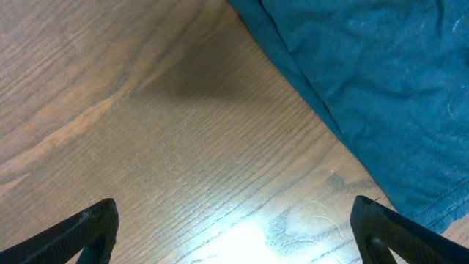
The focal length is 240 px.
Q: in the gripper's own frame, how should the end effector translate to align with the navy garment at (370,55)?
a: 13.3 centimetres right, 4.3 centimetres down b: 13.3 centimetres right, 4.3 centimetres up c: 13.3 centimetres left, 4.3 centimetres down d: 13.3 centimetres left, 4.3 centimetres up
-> b: 13.3 centimetres right, 4.3 centimetres up
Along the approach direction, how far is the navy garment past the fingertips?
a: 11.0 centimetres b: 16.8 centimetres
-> b: 16.8 centimetres
